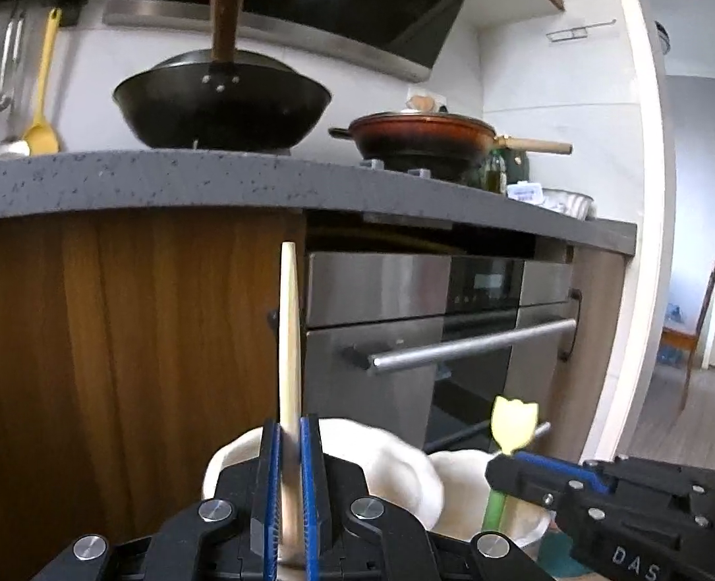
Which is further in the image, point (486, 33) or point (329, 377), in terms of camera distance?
point (486, 33)

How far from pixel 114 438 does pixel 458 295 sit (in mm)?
437

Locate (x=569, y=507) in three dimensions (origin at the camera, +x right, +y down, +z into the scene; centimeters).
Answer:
(8.8, 8.1, 12.8)

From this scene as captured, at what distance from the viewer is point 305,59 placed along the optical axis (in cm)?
93.9

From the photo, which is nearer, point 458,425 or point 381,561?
point 381,561

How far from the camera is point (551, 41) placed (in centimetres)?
107.0

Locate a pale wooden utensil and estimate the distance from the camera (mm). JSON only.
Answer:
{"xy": [290, 344], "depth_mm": 143}

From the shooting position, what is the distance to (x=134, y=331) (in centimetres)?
29.5

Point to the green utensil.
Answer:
(513, 423)

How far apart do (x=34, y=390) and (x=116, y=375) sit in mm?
76

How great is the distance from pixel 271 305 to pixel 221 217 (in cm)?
9.4

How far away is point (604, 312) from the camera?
3.053 ft

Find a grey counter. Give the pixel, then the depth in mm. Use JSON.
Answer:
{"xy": [161, 186], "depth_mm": 265}

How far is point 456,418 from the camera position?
1.933ft

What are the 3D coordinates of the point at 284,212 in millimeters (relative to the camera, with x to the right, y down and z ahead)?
(-65, -71, 360)

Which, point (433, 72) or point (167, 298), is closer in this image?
point (167, 298)

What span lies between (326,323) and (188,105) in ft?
1.160

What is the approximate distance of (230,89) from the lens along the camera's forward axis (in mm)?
472

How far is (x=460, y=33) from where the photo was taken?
1.265m

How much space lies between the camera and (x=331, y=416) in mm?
438
